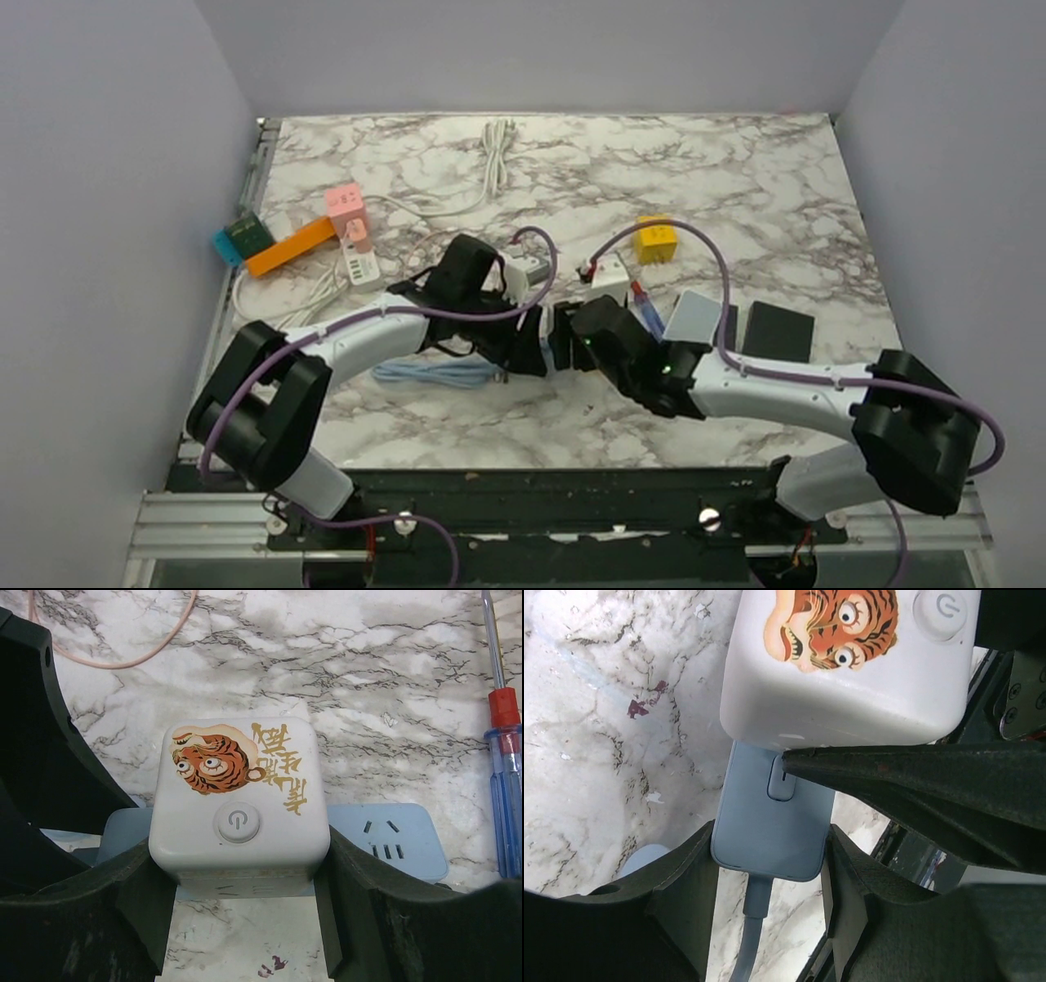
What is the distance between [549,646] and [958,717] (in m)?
0.162

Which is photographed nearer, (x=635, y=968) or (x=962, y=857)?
(x=635, y=968)

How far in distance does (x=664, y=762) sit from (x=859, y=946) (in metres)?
0.140

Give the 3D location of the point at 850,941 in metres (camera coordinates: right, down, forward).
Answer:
(0.015, 0.037, 0.078)

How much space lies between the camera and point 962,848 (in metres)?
0.112

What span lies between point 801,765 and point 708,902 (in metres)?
0.059

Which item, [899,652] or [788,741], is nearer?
[899,652]

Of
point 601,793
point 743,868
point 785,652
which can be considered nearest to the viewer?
point 785,652

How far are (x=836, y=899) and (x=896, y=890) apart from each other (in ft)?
0.101

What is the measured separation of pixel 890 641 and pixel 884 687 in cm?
1.0

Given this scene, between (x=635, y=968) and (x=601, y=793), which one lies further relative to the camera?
(x=601, y=793)

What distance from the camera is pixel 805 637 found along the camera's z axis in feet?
0.213

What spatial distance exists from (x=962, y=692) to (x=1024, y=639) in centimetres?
7.6

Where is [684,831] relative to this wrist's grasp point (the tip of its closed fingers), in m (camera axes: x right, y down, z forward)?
(-0.052, 0.005, 0.035)

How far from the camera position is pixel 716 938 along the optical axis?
0.208 meters

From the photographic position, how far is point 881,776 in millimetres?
86

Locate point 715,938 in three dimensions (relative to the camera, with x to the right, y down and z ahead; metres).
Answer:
(-0.047, 0.097, 0.207)

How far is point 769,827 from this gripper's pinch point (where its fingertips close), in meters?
0.029

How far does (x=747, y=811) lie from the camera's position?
0.121 m

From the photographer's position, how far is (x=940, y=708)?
2.84 inches

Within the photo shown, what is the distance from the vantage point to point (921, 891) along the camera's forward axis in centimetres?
7.2

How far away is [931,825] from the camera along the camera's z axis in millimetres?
112

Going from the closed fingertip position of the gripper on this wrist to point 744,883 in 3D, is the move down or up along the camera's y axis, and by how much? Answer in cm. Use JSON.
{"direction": "down", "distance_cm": 4.3}

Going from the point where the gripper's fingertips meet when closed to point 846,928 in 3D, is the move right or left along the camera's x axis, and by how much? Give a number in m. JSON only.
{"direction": "right", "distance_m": 0.022}

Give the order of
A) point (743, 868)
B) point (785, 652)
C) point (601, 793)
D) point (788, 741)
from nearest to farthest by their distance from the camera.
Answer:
point (785, 652) → point (788, 741) → point (743, 868) → point (601, 793)

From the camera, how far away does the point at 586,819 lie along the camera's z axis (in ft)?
0.510

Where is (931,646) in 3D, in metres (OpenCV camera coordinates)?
(0.033, -0.033, 0.072)
